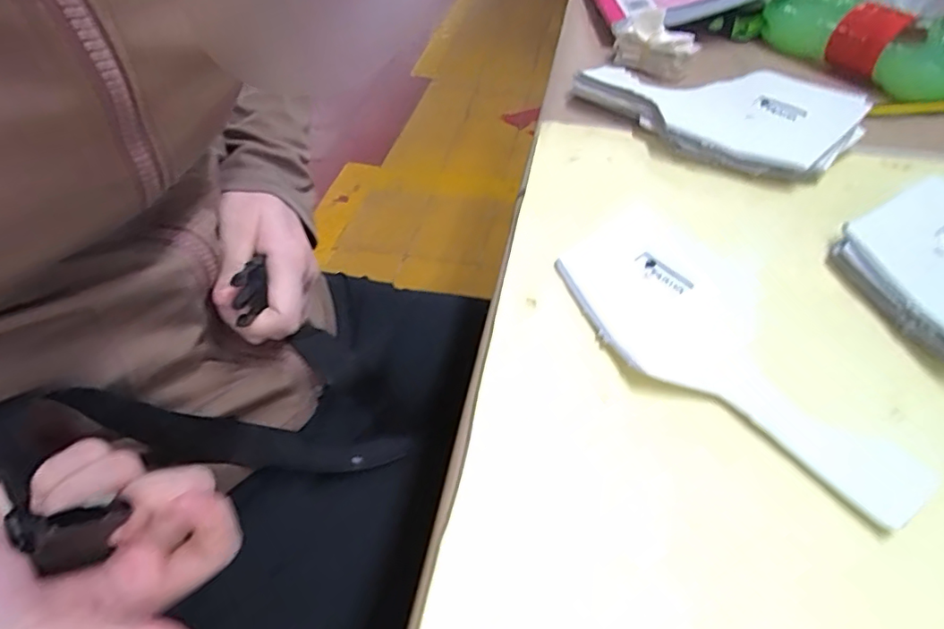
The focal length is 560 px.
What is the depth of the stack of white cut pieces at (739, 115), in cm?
41.6
